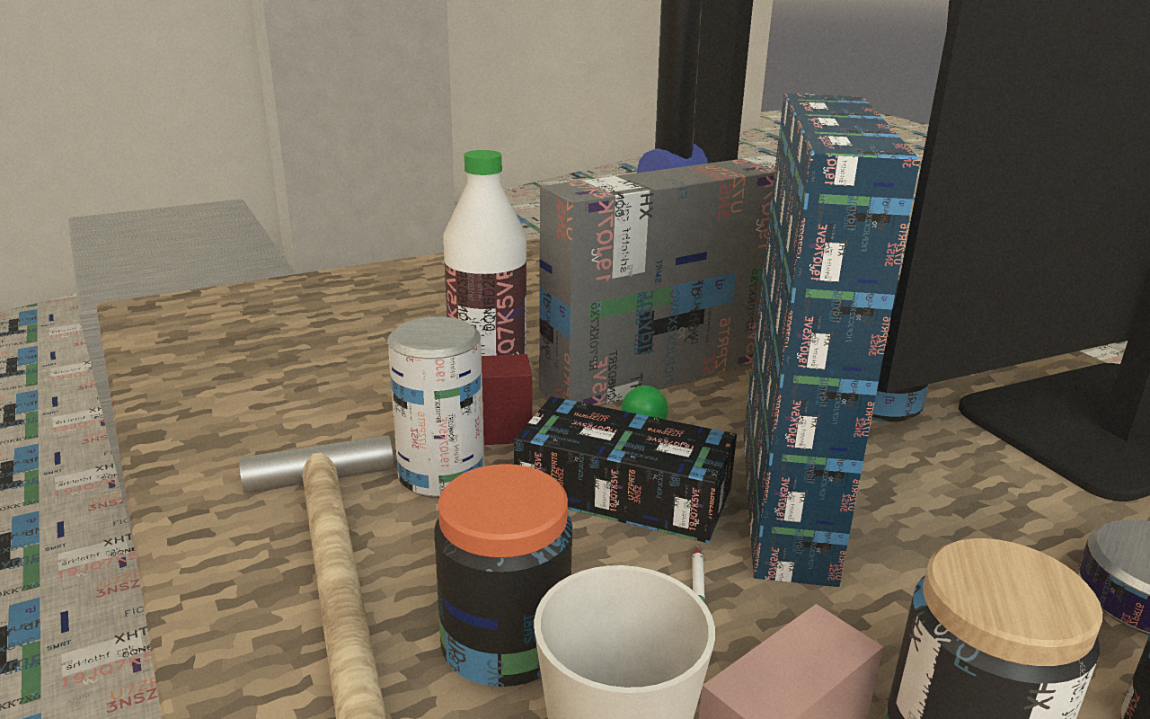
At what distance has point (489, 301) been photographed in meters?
0.74

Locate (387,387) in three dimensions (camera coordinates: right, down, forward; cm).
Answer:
(-17.2, 2.6, 82.7)

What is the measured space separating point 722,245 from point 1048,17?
314 millimetres

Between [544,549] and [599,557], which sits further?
[599,557]

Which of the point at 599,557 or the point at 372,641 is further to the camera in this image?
the point at 599,557

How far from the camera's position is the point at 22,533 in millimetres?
1837

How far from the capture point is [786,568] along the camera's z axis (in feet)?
1.93

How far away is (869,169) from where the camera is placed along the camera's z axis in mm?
472

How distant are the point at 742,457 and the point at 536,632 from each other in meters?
0.37

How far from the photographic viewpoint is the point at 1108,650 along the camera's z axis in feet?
1.78

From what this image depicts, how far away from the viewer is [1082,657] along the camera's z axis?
39.9cm

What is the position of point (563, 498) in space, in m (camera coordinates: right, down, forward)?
(-0.006, 0.076, 0.491)

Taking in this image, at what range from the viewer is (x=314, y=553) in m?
0.58

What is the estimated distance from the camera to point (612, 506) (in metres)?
0.65

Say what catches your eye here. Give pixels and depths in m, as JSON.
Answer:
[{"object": "ball", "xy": [646, 402], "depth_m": 0.741}, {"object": "jar", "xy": [996, 636], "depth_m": 0.395}]

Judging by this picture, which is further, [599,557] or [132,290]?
[132,290]

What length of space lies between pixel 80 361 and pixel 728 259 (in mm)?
2310

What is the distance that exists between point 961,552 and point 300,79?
288.0cm
